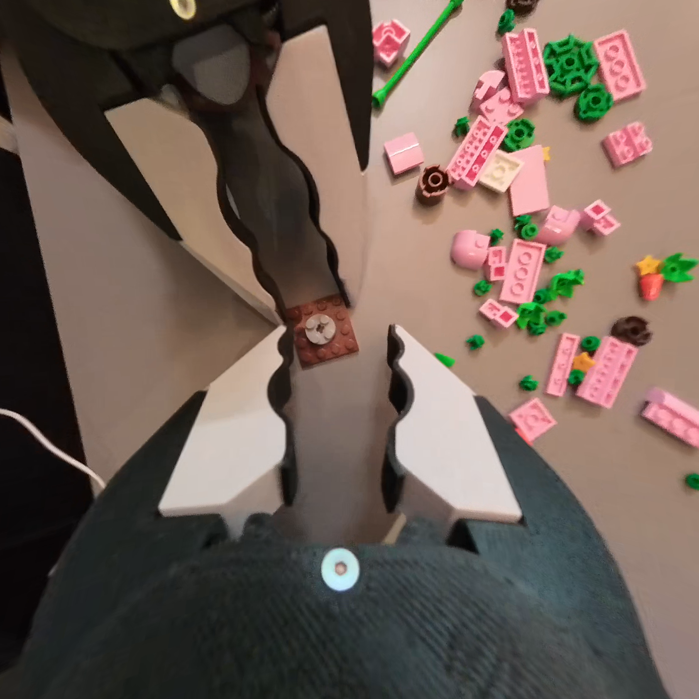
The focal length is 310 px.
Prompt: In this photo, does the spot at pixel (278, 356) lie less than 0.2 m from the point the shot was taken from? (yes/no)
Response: Yes.

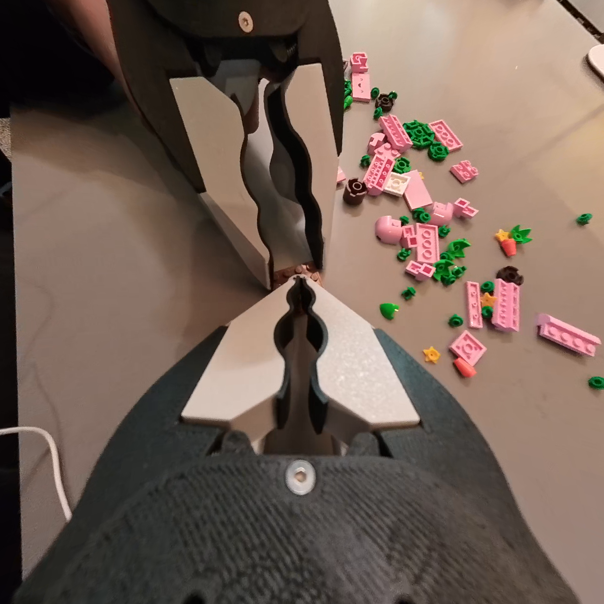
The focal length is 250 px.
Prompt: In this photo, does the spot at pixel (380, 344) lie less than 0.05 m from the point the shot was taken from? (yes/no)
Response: No.

